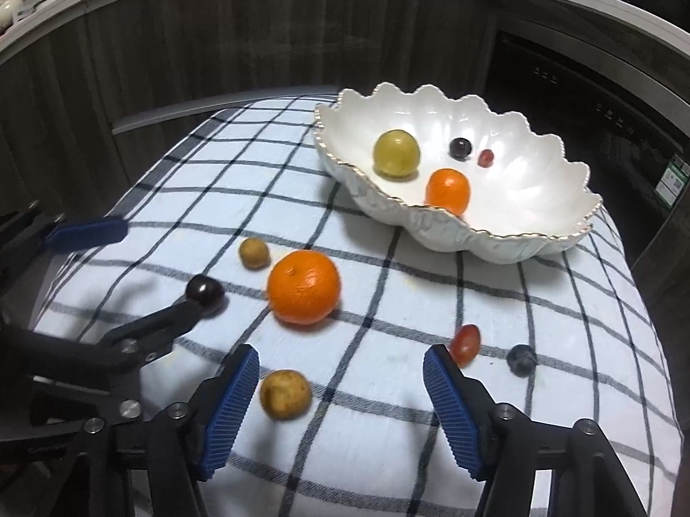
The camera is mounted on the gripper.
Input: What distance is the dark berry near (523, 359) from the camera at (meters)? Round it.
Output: 0.17 meters
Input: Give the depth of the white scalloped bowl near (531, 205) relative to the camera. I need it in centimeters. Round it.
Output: 29 centimeters
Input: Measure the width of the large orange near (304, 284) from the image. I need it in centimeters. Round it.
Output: 4 centimeters
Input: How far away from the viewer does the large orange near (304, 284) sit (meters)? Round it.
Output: 0.18 meters
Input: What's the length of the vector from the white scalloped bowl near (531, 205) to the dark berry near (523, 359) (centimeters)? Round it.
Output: 19 centimeters
